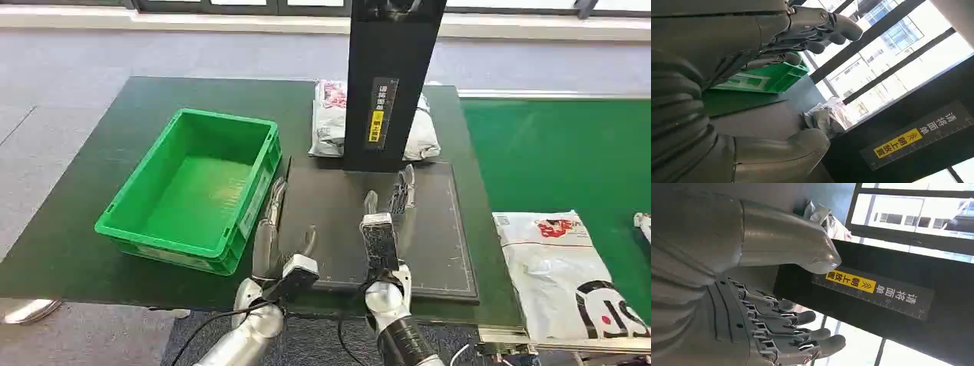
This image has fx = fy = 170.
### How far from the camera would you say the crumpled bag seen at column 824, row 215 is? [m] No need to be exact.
0.43 m.

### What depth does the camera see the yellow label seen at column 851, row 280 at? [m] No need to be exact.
0.32 m.

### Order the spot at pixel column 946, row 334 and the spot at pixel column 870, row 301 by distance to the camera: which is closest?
The spot at pixel column 946, row 334.

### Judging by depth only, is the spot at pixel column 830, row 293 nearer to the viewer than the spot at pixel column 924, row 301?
Nope.

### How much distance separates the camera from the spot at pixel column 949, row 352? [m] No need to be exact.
0.23 m.

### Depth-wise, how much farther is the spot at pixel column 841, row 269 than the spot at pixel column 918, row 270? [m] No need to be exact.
0.07 m.

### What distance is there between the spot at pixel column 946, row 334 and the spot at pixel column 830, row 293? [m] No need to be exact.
0.19 m.

